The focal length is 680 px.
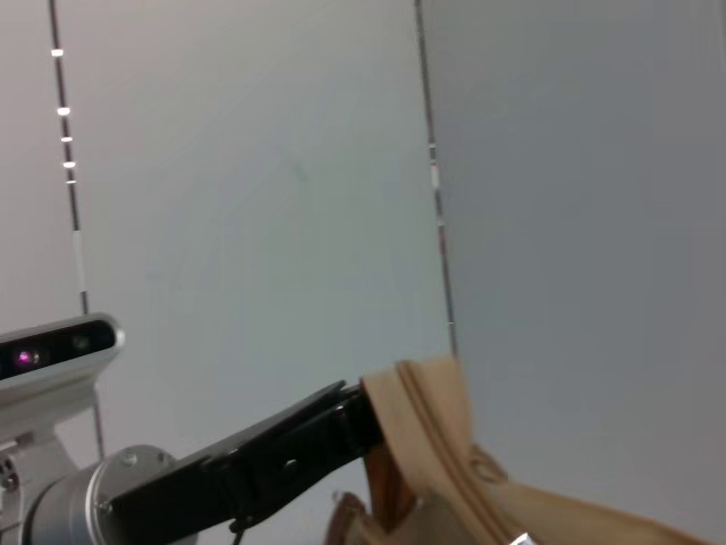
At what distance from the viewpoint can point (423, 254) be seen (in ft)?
2.665

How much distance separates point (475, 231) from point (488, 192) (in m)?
0.049

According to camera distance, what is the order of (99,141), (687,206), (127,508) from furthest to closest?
(99,141)
(687,206)
(127,508)

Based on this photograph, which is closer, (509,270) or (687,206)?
(687,206)

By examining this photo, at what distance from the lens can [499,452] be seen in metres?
0.796

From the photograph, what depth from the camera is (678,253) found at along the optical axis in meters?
0.589

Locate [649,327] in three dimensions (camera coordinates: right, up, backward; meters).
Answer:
(0.250, -0.048, -0.620)

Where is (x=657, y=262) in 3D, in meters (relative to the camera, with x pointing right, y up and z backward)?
(0.251, 0.010, -0.606)

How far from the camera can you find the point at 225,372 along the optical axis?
0.746 metres

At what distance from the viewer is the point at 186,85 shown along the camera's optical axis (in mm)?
716

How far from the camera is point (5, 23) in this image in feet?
2.154

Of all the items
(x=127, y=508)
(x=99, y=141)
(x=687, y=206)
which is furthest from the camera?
(x=99, y=141)

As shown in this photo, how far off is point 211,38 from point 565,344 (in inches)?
19.02

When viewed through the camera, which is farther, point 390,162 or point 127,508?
point 390,162

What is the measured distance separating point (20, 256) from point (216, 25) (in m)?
0.304

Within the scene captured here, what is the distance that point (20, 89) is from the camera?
2.184ft

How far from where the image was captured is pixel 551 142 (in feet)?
2.239

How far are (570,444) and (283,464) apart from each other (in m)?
0.533

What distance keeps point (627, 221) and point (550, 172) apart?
0.099m

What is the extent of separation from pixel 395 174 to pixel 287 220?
0.454 ft

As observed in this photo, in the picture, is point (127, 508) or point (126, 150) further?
point (126, 150)

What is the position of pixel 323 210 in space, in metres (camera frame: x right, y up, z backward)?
(-0.052, 0.071, -0.769)

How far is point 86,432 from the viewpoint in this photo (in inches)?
27.53
